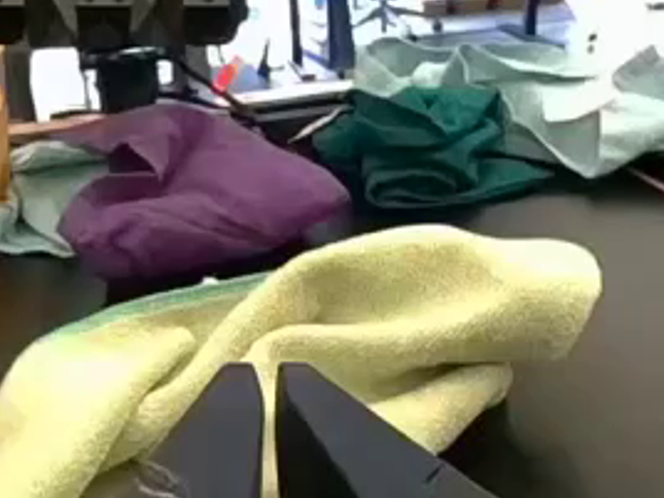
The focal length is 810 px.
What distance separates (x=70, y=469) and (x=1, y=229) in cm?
32.0

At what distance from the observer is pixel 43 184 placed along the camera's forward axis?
0.566 meters

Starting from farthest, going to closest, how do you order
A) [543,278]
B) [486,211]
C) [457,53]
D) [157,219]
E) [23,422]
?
1. [457,53]
2. [486,211]
3. [157,219]
4. [543,278]
5. [23,422]

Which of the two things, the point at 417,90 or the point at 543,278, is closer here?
the point at 543,278

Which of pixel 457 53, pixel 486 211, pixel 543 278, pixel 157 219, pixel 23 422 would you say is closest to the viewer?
pixel 23 422

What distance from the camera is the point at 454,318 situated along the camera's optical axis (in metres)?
0.323

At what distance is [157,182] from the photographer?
519 mm

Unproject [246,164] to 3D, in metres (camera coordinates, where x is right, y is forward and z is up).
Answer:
(-0.058, 0.529, 0.055)

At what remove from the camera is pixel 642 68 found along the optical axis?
64.5 cm

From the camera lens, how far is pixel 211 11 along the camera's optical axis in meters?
0.549

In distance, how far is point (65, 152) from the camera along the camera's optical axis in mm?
570

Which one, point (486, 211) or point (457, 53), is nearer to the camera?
point (486, 211)

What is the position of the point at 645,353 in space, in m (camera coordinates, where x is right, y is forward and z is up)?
(0.146, 0.407, -0.050)

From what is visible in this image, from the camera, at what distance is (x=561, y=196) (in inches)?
22.94

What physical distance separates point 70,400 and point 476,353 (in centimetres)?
15.9

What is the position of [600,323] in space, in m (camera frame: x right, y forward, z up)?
(0.133, 0.429, -0.038)

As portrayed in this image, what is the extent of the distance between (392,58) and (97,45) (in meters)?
0.293

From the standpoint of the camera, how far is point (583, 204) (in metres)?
0.568

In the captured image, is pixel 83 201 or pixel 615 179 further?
pixel 615 179

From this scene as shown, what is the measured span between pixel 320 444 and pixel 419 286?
259mm

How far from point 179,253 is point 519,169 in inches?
10.40

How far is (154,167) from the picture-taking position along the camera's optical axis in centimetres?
51.6

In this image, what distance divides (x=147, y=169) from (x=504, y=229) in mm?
235
